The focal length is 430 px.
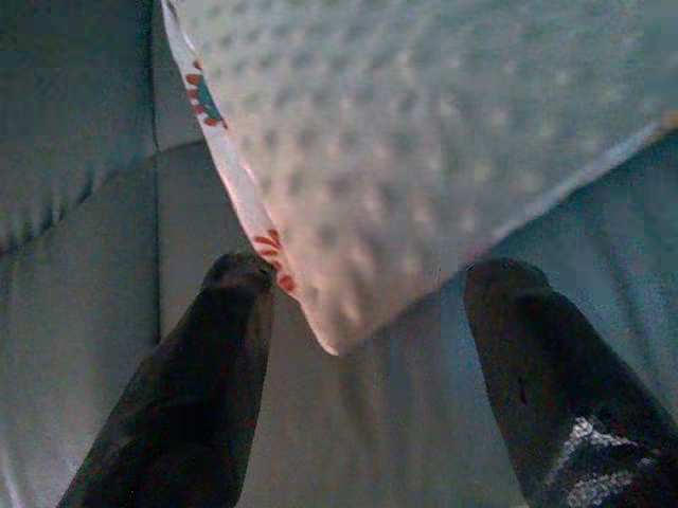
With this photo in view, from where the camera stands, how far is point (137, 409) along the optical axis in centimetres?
6.1

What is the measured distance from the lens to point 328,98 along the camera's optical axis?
5.49 inches

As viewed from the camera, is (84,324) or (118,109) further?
(118,109)

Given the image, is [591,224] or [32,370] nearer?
[591,224]

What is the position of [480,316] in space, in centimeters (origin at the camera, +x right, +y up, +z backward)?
(3.0, -1.4, -9.5)

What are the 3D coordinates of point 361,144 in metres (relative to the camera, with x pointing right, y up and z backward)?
(0.006, 0.033, -0.130)

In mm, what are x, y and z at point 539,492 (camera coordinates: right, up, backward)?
(32, -39, -69)

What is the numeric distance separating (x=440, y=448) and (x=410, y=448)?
0.039 ft

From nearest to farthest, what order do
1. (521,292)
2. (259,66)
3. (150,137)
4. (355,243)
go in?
(521,292) < (355,243) < (259,66) < (150,137)

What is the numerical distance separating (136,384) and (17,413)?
21.0 cm

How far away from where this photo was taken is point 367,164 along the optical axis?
5.01 inches

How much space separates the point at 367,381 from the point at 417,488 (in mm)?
51

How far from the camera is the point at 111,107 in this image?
29.2cm

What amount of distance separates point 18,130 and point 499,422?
35.7 cm

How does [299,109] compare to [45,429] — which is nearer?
[299,109]

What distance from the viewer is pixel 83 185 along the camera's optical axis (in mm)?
270

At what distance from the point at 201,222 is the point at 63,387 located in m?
0.11

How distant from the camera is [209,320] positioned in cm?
7.2

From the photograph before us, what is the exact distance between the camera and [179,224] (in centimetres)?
23.7

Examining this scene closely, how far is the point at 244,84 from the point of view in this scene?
0.17 meters

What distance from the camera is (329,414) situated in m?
0.18

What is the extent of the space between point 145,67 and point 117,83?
2.3 cm

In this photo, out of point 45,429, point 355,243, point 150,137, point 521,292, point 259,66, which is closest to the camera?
point 521,292
